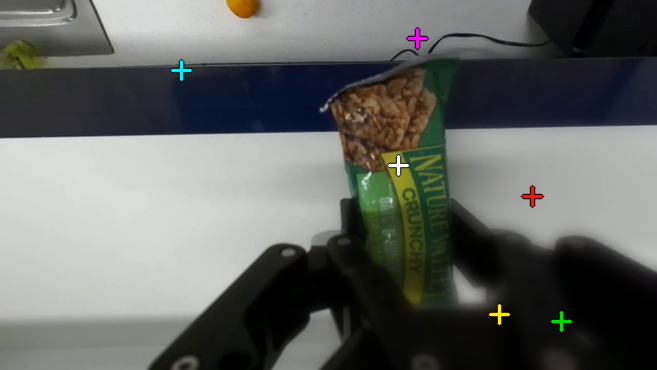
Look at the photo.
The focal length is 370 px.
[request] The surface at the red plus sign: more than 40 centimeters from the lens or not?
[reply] No.
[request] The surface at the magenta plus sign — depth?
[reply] About 85.3 centimeters from the camera.
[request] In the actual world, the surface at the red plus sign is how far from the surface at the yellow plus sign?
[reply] It's about 18.7 centimeters.
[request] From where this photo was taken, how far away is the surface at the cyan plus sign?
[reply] Looks like 25.3 centimeters.
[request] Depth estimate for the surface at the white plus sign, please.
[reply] The camera is 14.5 centimeters from the surface at the white plus sign.
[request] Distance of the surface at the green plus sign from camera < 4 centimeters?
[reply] No.
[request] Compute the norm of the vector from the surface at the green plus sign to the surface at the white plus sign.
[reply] Straight line: 7.8 centimeters.
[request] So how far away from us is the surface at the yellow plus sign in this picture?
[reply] The depth is 9.2 centimeters.
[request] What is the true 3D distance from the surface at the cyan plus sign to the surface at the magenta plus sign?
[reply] Straight line: 71.4 centimeters.
